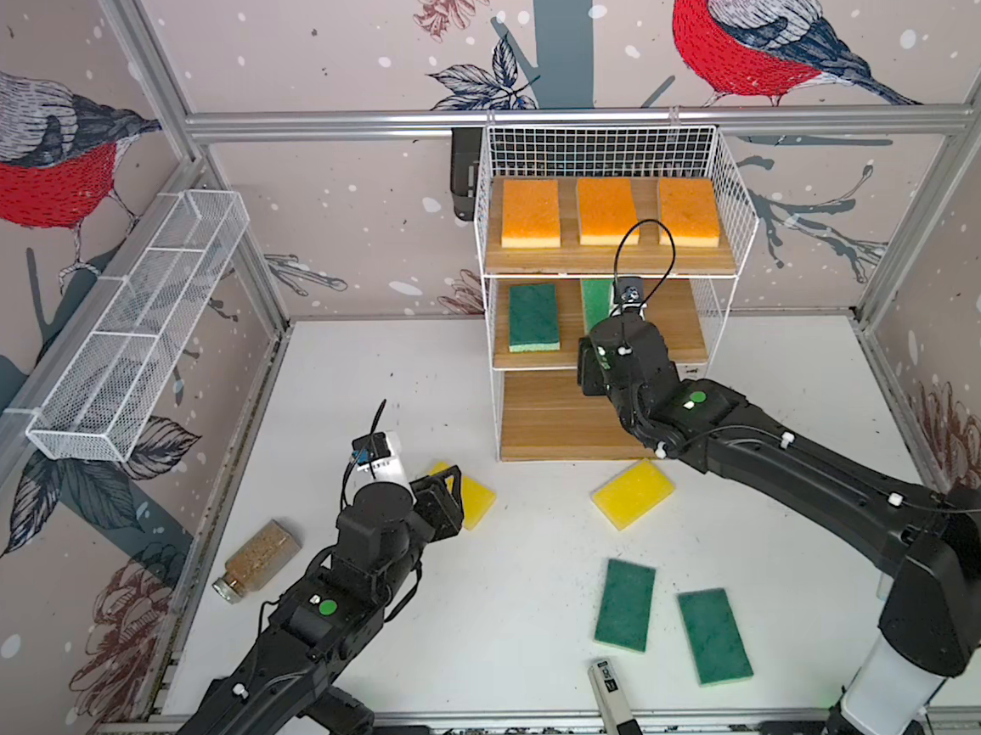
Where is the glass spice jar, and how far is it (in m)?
(267, 552), 0.878 m
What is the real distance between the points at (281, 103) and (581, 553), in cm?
81.4
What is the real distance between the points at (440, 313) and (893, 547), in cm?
97.6
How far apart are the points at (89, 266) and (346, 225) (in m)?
0.418
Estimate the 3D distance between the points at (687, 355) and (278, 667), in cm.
59.4
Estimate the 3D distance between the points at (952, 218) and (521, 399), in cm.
78.0
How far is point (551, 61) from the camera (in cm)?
91.6
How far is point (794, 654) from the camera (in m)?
0.823
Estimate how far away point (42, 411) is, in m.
0.648
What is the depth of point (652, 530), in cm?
94.8
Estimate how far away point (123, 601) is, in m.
0.829
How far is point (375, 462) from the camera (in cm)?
68.3
